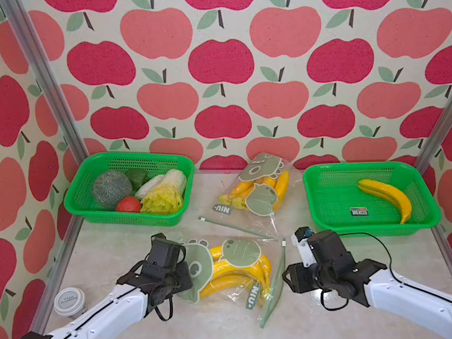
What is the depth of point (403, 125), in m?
1.13
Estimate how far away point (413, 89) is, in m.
1.03
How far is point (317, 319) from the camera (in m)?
0.89
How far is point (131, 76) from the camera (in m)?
1.00
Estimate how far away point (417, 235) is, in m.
1.06
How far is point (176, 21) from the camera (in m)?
0.89
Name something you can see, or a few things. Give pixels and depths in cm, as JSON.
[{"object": "zip-top bag with dinosaur print", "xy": [234, 269], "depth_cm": 88.4}, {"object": "green broccoli head", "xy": [110, 187], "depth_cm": 104.8}, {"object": "small white lidded bottle", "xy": [70, 302], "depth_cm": 85.5}, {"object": "red tomato", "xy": [129, 204], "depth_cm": 105.8}, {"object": "bananas in far bag", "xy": [237, 197], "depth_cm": 108.9}, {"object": "green pepper", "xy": [137, 177], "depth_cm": 115.0}]
